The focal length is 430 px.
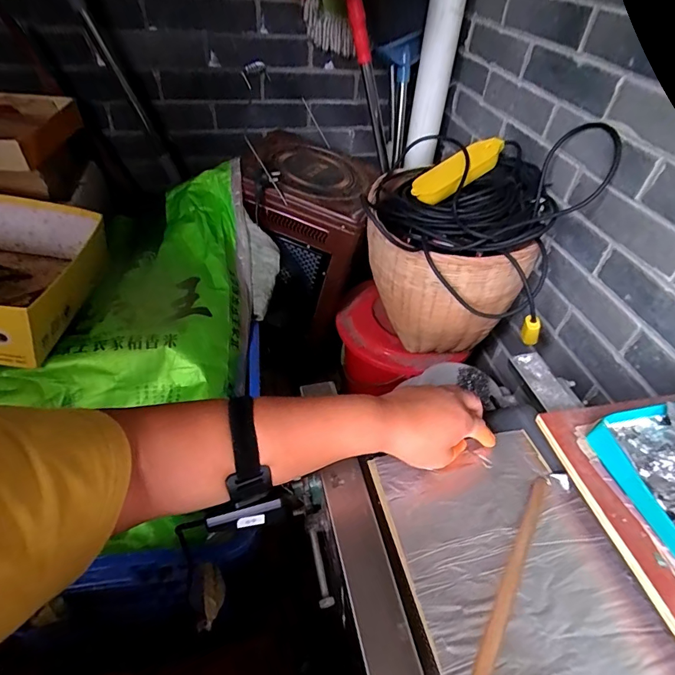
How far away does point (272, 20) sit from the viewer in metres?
0.80

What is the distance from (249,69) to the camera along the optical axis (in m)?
0.78

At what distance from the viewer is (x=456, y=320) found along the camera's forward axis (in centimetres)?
76.7

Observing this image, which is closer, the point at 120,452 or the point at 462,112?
the point at 120,452

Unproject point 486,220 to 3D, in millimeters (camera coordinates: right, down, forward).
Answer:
(244, -191, 698)

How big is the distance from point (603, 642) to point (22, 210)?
95.9 centimetres

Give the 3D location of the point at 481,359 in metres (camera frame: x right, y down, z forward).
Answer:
(0.342, 0.052, 1.013)

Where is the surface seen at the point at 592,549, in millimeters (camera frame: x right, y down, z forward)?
(235, 195, 393)

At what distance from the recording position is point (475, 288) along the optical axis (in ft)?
2.32

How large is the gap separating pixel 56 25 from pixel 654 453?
0.98 metres

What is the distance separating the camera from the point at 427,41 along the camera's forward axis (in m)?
0.87

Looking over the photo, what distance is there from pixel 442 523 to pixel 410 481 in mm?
48

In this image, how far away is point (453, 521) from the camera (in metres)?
0.41

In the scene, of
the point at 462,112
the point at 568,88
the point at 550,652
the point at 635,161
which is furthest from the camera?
the point at 462,112

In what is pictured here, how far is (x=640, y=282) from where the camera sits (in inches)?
24.02

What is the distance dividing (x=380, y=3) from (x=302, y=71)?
0.20 meters

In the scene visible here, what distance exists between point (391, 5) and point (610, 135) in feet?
1.64

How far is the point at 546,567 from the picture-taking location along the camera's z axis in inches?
14.87

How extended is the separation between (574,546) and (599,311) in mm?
426

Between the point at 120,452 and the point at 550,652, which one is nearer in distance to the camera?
the point at 120,452

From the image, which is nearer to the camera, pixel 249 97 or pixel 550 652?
pixel 550 652

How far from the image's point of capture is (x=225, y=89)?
90.2 cm

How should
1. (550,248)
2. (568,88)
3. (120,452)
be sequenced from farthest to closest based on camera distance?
1. (550,248)
2. (568,88)
3. (120,452)
